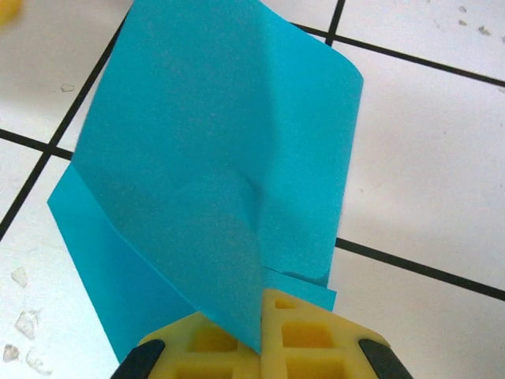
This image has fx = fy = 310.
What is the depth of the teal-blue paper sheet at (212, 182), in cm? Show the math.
Physical span ~ 11.2 cm
Endpoints: (70, 165), (342, 199)
Span in pixels = sqrt((342 - 70)**2 + (199 - 165)**2) = 274 px
Depth = focal length * physical span / span in pixels = 310 * 11.2 / 274 = 12.7 cm
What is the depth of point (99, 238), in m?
0.117
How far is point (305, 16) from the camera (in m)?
0.160
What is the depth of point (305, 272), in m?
0.117
